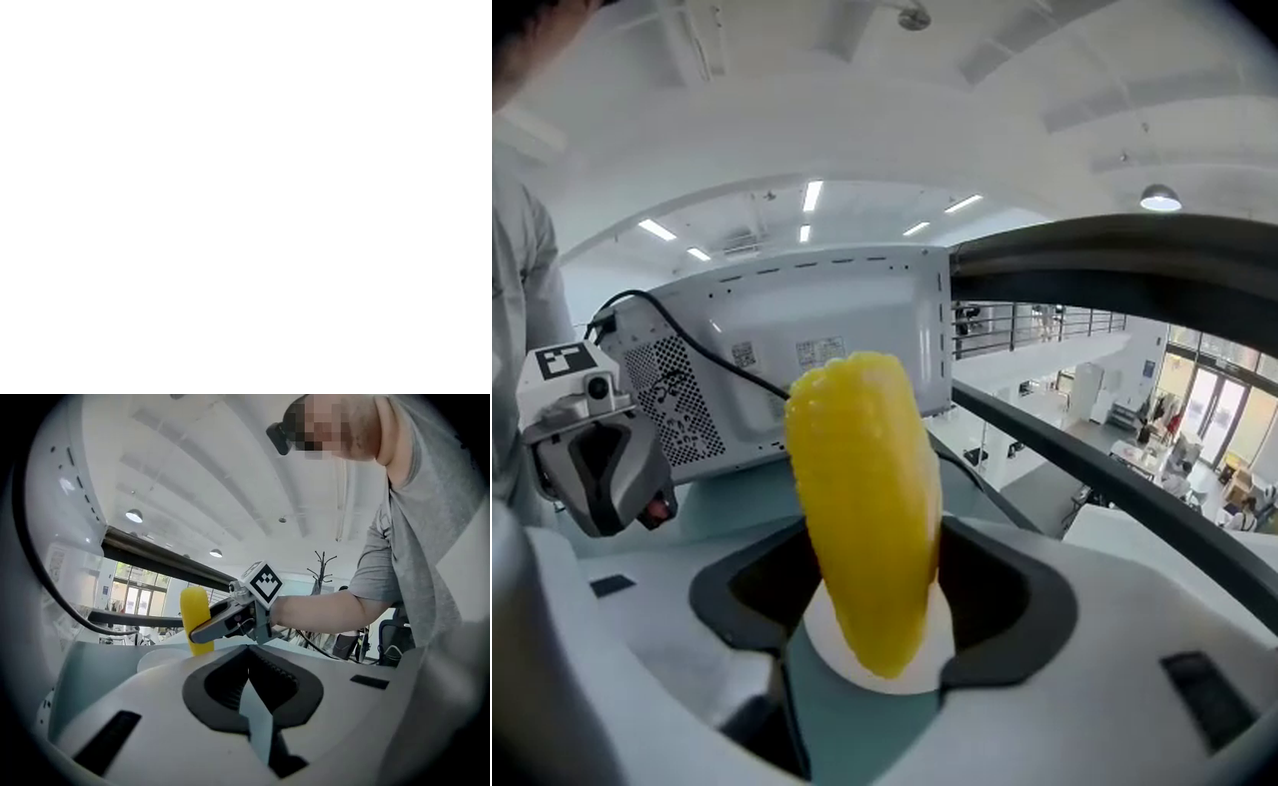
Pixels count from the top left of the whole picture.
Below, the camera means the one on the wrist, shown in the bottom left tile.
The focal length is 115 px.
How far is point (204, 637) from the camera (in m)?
0.164
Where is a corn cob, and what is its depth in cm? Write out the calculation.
Pixel: (194, 620)
Edges: (181, 623), (210, 619)
Size in pixels = √((210 - 181)² + (623 - 619)²) = 29 px
Actual size ≈ 4.9 cm
Depth = focal length × actual size / size in pixels = 115 × 4.9 / 29 = 19.4 cm
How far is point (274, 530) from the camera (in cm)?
410.8
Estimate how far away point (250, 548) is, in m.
5.158
